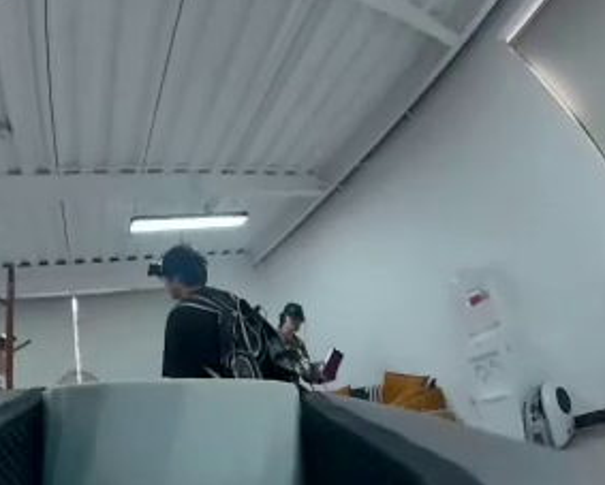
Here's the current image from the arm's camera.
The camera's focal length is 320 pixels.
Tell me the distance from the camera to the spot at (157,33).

Approximately 1.90 m.

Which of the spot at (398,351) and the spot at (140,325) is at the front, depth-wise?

The spot at (398,351).

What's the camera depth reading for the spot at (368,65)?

Approximately 3.14 m.

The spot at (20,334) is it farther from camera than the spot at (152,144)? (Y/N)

Y.

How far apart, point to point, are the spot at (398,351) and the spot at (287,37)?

Approximately 3.65 m.

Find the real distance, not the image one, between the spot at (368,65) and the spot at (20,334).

Approximately 6.03 m.

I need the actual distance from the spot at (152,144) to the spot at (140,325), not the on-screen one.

Approximately 3.46 m.

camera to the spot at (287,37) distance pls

Approximately 2.46 m.

